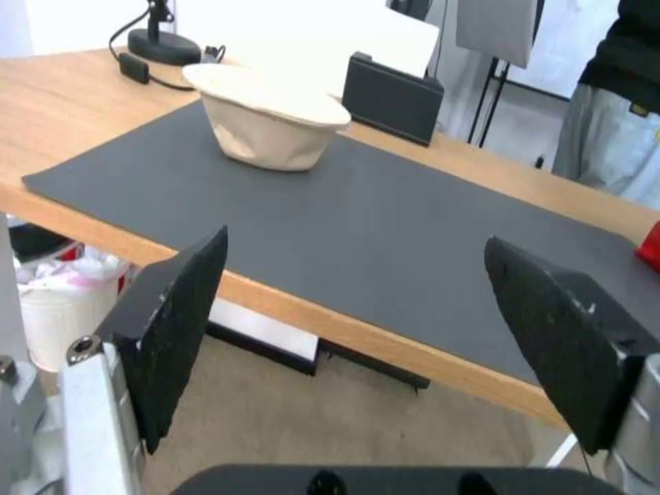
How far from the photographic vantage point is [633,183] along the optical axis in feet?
3.682

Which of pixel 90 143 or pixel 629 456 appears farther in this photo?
pixel 90 143

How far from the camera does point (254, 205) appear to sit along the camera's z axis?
1.247 ft

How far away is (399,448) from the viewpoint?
3.764ft

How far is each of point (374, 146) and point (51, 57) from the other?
1.818ft

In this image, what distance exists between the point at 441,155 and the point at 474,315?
1.391ft

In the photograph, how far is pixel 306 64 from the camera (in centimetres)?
86.0

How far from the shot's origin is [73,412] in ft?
0.210

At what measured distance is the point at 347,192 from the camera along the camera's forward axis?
1.505 feet

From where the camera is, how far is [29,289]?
2.714 ft

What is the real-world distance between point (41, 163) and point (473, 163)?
715mm

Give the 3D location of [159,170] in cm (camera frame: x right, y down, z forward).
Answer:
(-19.5, -6.9, 38.0)

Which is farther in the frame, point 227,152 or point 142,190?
point 227,152

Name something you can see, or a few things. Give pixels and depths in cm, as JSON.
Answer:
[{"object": "shallow beige bowl", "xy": [268, 125], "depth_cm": 39.3}]

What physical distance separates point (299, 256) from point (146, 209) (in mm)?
154

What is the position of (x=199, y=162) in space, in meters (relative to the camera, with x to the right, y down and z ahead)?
(-0.163, -0.083, 0.416)

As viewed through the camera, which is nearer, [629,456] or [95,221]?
[629,456]

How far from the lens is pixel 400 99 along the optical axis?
692 mm
